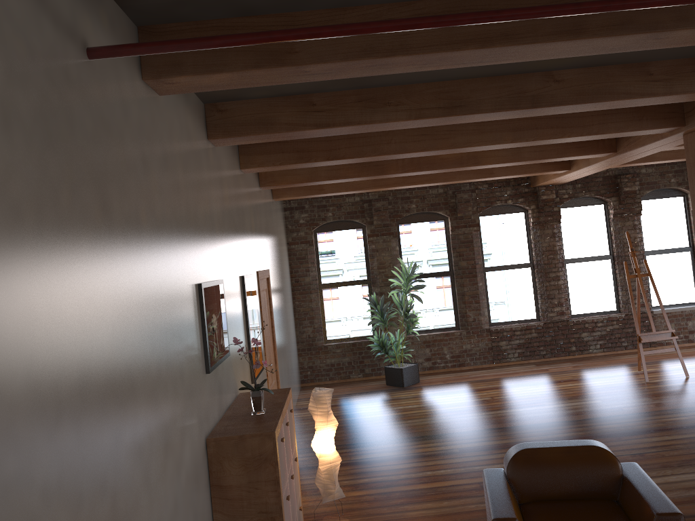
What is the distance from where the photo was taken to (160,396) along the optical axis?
8.96ft

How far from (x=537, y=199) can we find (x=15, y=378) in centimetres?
1014

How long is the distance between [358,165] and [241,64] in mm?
4461

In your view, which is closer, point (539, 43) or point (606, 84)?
point (539, 43)

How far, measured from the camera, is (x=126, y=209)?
253 cm

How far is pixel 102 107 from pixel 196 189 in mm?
1528

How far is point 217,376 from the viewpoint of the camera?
3.95 meters

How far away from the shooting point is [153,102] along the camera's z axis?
3.09 meters

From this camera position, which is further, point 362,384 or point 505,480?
point 362,384

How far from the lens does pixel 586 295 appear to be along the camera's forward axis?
10.9 m

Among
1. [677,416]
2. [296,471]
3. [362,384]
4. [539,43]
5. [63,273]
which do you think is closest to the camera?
[63,273]

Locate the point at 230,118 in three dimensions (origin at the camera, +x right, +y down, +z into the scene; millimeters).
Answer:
(-855, -836, 4391)

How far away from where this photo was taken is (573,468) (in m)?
4.01

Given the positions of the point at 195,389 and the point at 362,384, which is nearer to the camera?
the point at 195,389

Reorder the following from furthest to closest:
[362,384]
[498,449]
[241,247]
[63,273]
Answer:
[362,384] → [498,449] → [241,247] → [63,273]

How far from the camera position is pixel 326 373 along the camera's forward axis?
34.7 feet

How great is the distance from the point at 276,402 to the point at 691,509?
3264 mm

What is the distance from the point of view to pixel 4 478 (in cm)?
147

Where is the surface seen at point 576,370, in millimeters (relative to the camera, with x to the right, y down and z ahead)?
(3666, 2210, 9622)

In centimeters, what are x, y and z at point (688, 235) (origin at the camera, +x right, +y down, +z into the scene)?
(621, 5, 1095)

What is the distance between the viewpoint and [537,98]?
4.43 meters

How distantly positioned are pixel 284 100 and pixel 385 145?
1.70 m

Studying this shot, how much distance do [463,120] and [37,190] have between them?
11.3 feet
